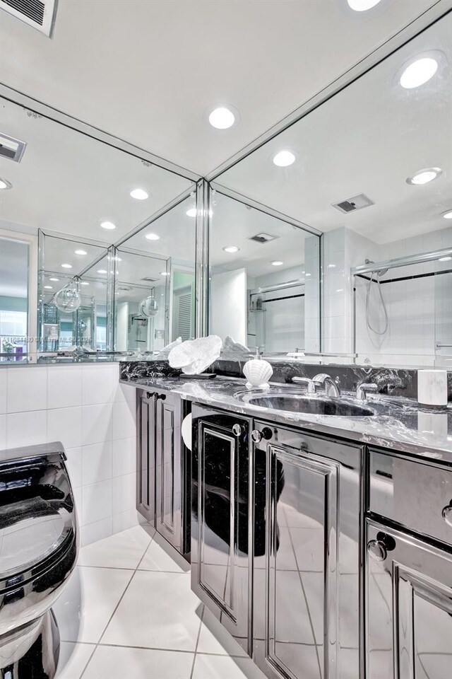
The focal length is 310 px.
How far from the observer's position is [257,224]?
2.04m

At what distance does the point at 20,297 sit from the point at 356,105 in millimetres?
1889

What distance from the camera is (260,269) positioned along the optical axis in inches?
78.8

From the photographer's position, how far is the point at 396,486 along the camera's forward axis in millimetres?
644

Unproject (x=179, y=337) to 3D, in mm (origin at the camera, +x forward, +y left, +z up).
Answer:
(2270, 343, 13)

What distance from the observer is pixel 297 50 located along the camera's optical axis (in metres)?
1.26

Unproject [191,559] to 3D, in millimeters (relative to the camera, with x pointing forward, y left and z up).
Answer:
(1244, 139, -895)

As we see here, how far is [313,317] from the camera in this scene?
1.70m

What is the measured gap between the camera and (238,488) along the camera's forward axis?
1.02 meters

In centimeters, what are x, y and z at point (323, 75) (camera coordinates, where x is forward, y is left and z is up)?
(137, -44, 118)

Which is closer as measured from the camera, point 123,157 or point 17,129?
point 17,129

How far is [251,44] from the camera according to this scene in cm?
123

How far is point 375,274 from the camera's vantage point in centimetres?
141

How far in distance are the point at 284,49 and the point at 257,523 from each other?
5.86 feet

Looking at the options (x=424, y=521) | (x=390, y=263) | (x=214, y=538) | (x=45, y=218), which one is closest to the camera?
(x=424, y=521)

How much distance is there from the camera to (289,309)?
1841mm

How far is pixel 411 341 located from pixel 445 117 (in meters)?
0.90

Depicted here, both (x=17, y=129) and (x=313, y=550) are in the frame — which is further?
(x=17, y=129)

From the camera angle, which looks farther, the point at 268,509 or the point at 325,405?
the point at 325,405

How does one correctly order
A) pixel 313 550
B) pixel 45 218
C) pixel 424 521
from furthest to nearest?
pixel 45 218 → pixel 313 550 → pixel 424 521

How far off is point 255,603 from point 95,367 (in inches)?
52.5

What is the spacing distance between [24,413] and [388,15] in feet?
7.44

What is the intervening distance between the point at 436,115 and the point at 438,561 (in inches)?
60.7
